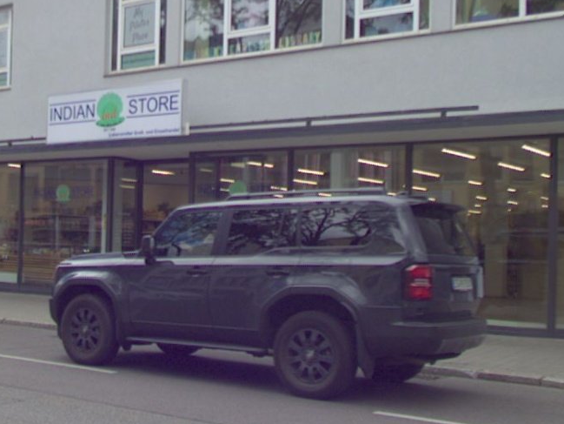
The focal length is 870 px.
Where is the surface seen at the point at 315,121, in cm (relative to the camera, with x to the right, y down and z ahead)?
(51, -143, 1429)

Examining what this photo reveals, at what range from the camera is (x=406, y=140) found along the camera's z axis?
1429cm

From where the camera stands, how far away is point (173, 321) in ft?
29.2

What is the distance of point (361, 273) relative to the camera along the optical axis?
7930mm

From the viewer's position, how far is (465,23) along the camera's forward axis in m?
14.3

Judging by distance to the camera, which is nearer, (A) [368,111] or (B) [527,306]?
(B) [527,306]

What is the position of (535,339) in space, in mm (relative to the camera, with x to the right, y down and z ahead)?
(1945, 977, 7236)

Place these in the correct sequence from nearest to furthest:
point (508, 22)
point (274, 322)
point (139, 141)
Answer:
point (274, 322) < point (508, 22) < point (139, 141)

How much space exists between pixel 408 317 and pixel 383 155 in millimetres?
9523

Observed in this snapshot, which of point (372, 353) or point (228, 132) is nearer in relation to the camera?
point (372, 353)

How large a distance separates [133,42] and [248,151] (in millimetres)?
3765

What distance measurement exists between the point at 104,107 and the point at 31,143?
2271mm

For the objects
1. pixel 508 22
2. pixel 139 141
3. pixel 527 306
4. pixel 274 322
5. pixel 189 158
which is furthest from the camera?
pixel 189 158

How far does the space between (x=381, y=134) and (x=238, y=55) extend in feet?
12.6

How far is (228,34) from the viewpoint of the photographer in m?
16.4

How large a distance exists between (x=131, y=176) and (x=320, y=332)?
13.7 metres

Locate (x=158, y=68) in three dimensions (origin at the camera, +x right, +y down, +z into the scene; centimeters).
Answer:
(-249, -281, 1728)

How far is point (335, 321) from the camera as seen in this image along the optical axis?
26.1 feet

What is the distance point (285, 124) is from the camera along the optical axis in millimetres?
14559

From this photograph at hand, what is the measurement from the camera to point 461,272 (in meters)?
7.47

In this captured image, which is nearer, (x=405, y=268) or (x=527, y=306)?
(x=527, y=306)

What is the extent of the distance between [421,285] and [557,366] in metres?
1.19

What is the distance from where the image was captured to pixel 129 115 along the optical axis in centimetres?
1613
